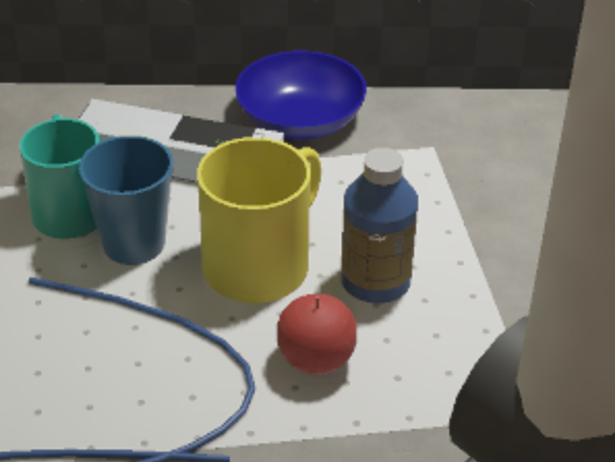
**What's the depth to the point at (191, 398)?**
96.3 cm

**How far into the scene is the mug at (255, 237), counting from the camera?**
99.2 cm

**how far between the point at (143, 197) and the point at (191, 398)**
16.8 cm

**Find the distance between the mug at (255, 237) and the point at (44, 125).**
23.3 cm

**How far back from the lens is the bottle at (379, 231)?**
99.1 cm

**Please report the distance between the lens and the point at (143, 197).**
101.3 cm

**Tell me the distance between the camera and the point at (371, 83).**
154.3 cm

